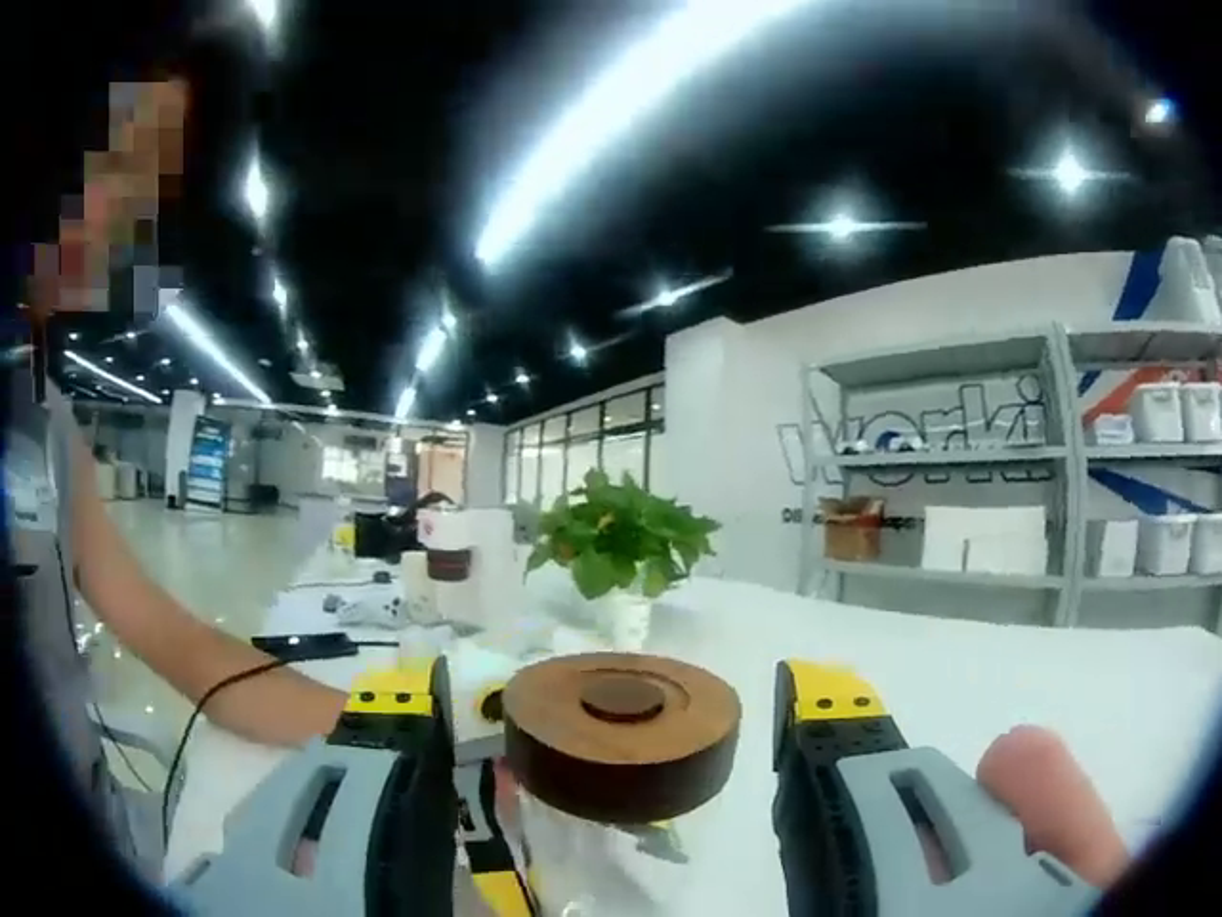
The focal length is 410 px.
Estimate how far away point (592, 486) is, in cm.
78.0
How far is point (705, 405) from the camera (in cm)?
327.1
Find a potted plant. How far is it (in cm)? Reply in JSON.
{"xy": [625, 543], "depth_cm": 70.5}
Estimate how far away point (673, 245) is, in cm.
260.2
